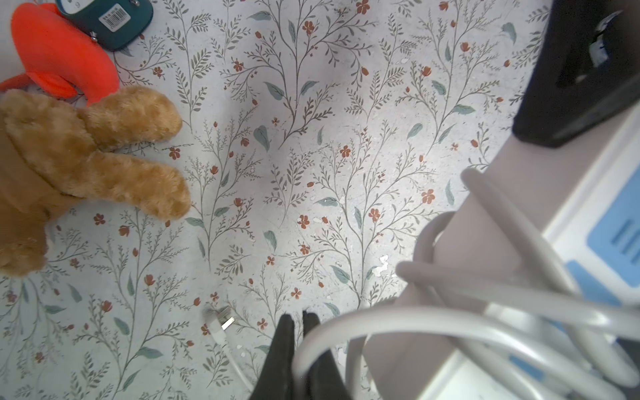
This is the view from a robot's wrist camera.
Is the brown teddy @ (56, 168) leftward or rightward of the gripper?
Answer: Should be left.
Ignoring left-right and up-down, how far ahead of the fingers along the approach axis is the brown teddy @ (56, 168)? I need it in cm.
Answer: Approx. 14.5 cm.
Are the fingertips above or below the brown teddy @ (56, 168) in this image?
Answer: The fingertips appear below the brown teddy @ (56, 168) in the image.
